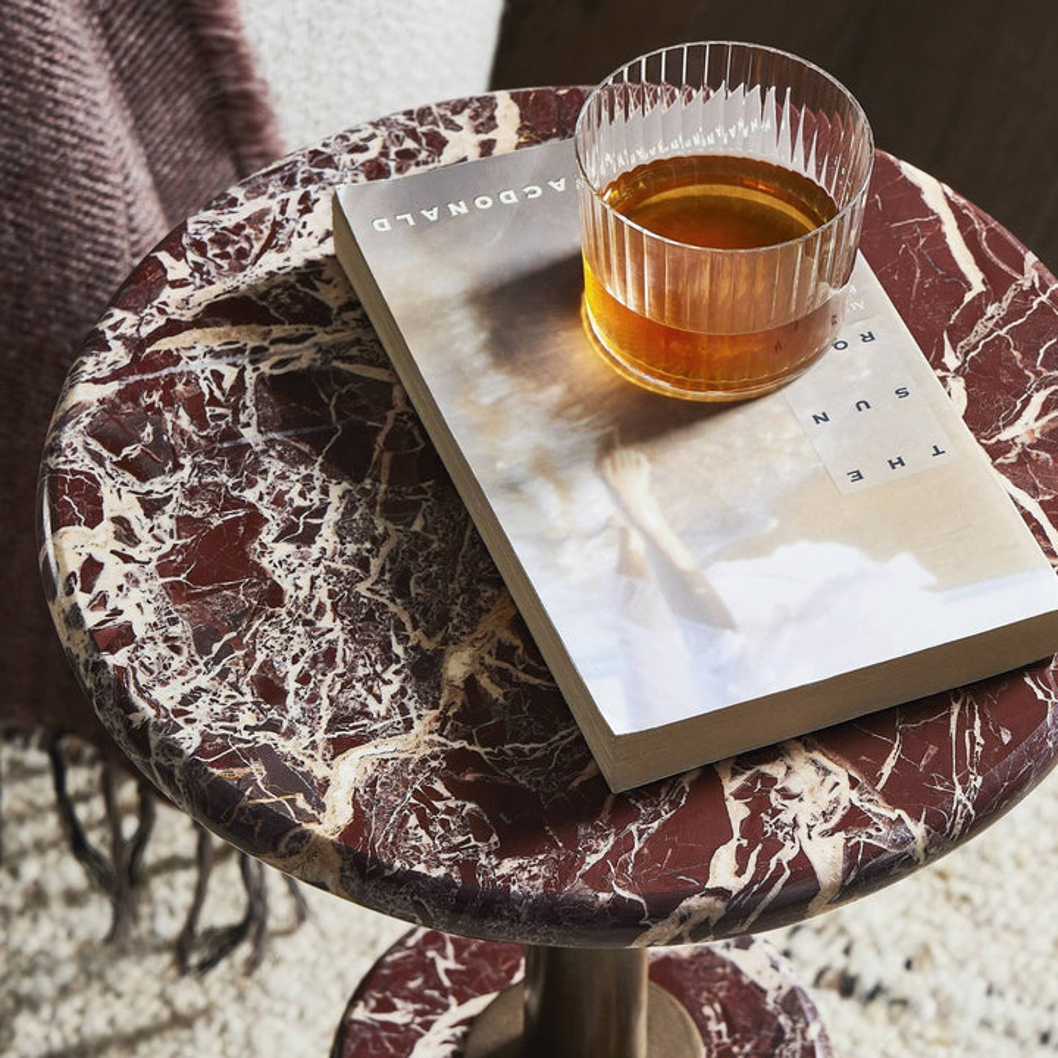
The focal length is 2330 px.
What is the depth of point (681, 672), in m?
0.61
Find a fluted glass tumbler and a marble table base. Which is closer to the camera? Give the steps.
Fluted glass tumbler: pixel (719, 216), depth ≈ 68.7 cm
Marble table base: pixel (491, 974), depth ≈ 94.2 cm
Compare the depths: 68.7 < 94.2
Closer to the camera: fluted glass tumbler
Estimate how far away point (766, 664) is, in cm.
61.3
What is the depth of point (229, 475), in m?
0.68
